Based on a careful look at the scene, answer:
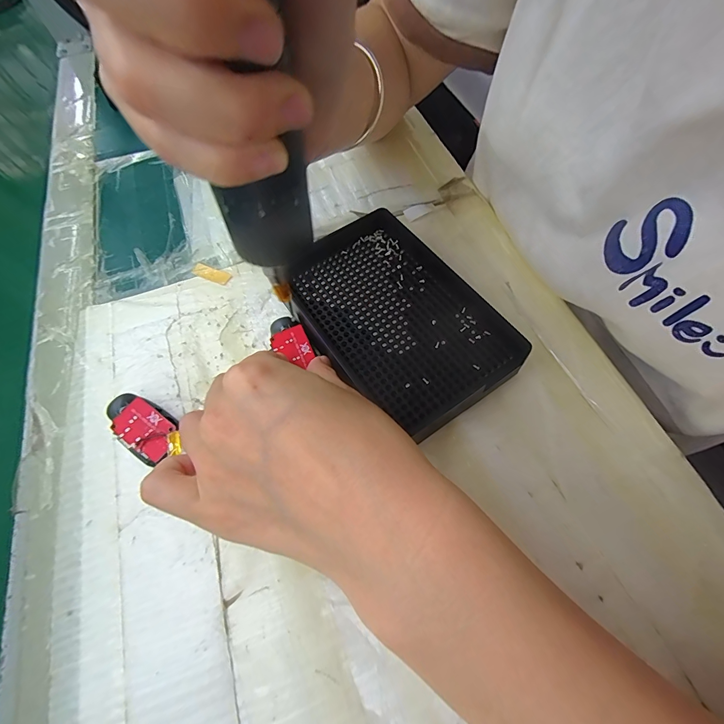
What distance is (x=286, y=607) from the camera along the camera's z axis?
0.543 feet

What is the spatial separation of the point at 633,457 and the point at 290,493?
18.4 cm

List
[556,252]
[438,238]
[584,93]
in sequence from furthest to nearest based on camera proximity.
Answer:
[438,238]
[556,252]
[584,93]

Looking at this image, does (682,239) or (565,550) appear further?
(565,550)

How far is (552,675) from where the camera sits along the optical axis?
0.09m

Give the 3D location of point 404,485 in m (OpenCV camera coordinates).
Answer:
(0.013, 0.037, 0.110)

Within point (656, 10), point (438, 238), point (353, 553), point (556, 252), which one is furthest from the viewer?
point (438, 238)

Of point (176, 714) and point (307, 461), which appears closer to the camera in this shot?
point (307, 461)

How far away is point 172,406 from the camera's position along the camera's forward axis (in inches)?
8.54

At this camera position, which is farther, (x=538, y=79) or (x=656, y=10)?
(x=538, y=79)

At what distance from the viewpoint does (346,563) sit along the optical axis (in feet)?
0.36

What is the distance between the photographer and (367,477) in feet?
0.36

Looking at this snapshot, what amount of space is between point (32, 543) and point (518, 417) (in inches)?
10.44

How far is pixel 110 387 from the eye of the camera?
0.23 m

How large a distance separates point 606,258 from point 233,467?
0.649ft

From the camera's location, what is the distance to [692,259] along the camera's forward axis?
14.3 centimetres

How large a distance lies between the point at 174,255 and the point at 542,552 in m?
0.31

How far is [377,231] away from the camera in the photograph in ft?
0.82

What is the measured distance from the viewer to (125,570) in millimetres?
177

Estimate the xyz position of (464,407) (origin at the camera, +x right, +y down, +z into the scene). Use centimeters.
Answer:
(5.5, 2.4, 19.4)

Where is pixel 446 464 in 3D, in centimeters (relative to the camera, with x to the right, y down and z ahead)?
(4.6, 5.5, 19.5)

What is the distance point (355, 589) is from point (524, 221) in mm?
226

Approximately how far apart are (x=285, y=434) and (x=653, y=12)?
0.21 m
